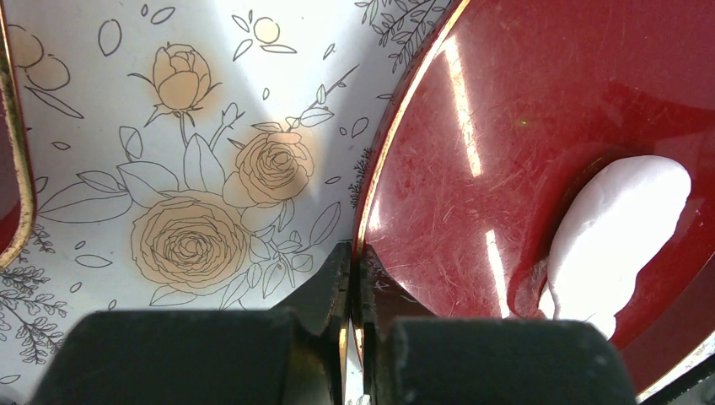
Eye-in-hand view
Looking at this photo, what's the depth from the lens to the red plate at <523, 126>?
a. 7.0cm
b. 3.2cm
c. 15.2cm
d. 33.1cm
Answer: c. 15.2cm
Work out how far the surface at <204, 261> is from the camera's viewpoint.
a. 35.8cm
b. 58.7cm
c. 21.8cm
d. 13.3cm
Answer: d. 13.3cm
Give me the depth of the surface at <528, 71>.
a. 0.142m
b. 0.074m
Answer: a. 0.142m
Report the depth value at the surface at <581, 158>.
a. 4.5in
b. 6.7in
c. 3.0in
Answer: b. 6.7in
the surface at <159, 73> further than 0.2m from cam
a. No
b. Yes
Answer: a. No
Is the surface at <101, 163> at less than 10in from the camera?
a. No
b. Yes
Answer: b. Yes
